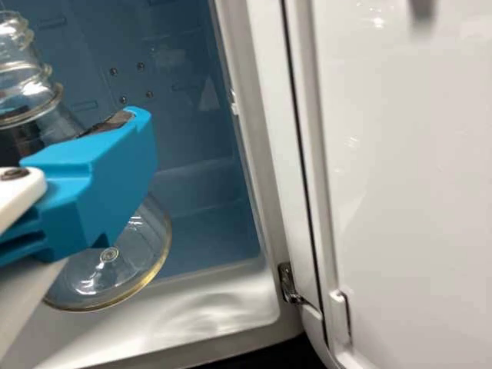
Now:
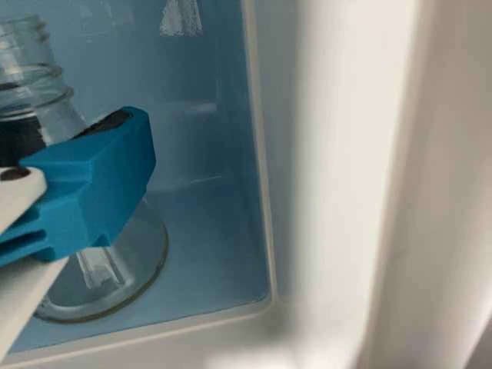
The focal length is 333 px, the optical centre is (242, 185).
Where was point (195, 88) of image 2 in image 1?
[220, 148]
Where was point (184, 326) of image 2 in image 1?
[216, 270]
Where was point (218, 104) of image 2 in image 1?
[233, 156]
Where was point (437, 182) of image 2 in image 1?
[261, 164]
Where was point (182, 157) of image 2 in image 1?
[214, 189]
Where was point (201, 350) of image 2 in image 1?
[224, 278]
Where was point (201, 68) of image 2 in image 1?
[222, 137]
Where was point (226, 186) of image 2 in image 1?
[241, 205]
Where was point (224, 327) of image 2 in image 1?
[237, 269]
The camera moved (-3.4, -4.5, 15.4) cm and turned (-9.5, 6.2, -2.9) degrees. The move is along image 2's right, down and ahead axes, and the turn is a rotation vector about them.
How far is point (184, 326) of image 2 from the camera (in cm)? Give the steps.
Match in image 1: (216, 270)
Lens distortion: small
Corrected for the turn = (216, 270) rotated by (9.5, -6.2, 2.9) degrees = (178, 212)
Shift in y = 212 - 326 = -114 px
Pixels from centre = 212 - 185 = 27 px
Depth = (focal length × move down - pixels from centre × move ahead) / shift = (333 × (-4.5) - 27 × 15.4) / (-114) = (-1498.5 - 415.8) / (-114) = -1914.3 / (-114) = 16.8 cm
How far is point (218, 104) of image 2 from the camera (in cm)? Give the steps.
Match in image 1: (233, 156)
Lens distortion: small
Corrected for the turn = (233, 156) rotated by (9.5, -6.2, 2.9) degrees = (199, 97)
Shift in x = 199 - 218 = -19 px
Pixels from centre = 199 - 242 = -43 px
Depth = (focal length × move right - pixels from centre × move ahead) / shift = (333 × (-3.4) - (-43) × 15.4) / (-19) = (-1132.2 - (-662.2)) / (-19) = -470 / (-19) = 24.7 cm
